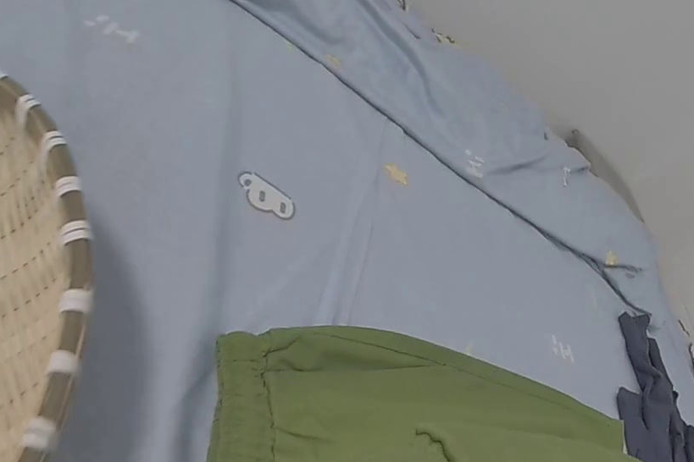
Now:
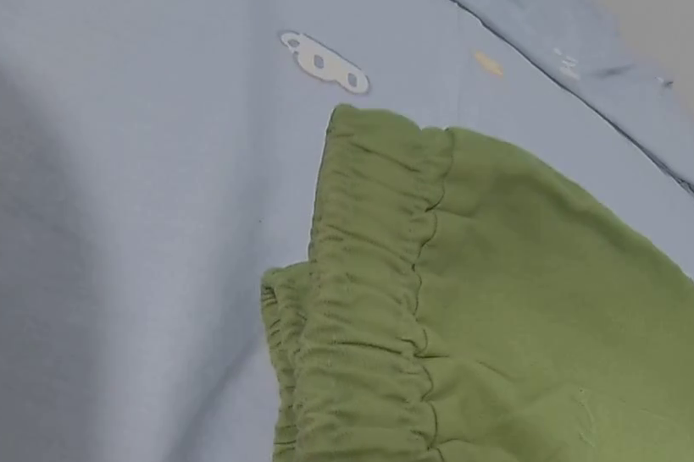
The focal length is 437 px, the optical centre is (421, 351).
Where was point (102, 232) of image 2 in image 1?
[143, 310]
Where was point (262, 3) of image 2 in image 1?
[231, 150]
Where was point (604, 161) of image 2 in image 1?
[489, 246]
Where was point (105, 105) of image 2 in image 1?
[141, 236]
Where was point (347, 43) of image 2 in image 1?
[285, 178]
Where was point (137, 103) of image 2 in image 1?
[157, 235]
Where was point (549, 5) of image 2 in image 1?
[466, 113]
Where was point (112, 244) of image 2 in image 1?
[148, 317]
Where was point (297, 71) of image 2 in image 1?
[247, 206]
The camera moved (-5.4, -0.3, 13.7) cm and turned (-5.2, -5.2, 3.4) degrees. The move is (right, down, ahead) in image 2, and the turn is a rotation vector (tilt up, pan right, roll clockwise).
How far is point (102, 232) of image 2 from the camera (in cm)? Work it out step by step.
Same point in image 1: (143, 310)
Lens distortion: too large to triangulate
Estimated depth: about 10.1 cm
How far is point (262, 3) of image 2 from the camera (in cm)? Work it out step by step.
Same point in image 1: (231, 150)
Lens distortion: too large to triangulate
Estimated depth: about 18.4 cm
